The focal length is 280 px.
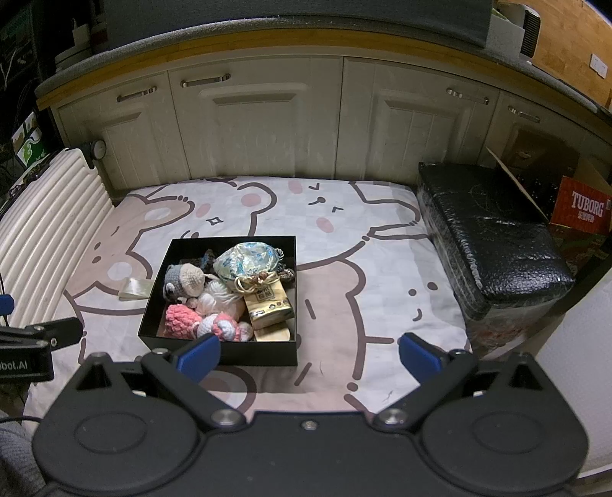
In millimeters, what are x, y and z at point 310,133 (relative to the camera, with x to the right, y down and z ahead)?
(-5, -274, 548)

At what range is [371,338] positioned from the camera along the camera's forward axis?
1.233 ft

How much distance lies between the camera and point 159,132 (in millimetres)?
523

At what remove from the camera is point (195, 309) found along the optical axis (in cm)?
35.7

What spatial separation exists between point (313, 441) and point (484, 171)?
2.260 feet

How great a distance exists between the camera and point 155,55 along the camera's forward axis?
0.359 meters

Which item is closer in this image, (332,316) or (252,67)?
(332,316)

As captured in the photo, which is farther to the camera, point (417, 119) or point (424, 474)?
point (417, 119)

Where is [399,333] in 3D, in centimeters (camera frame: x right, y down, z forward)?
(12.4, 9.6, 38.3)

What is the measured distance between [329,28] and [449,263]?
45.2 cm

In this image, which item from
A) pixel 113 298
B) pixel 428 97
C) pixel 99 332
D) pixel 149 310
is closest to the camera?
pixel 149 310

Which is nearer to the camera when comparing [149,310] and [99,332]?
[149,310]

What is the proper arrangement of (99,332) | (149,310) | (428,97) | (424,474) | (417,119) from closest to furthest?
(424,474) → (149,310) → (99,332) → (428,97) → (417,119)

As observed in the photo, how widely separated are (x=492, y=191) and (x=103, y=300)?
0.779 metres

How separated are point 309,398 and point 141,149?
634 mm

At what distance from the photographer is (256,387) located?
0.324 meters

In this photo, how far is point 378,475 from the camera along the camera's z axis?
39mm

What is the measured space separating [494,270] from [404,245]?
17.8cm

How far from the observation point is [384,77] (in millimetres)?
442

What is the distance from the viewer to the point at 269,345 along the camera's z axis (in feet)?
0.998

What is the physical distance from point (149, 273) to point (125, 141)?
355 millimetres

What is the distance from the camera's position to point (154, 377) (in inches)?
2.73

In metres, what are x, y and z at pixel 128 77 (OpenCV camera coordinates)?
(-0.374, -0.383, 0.395)
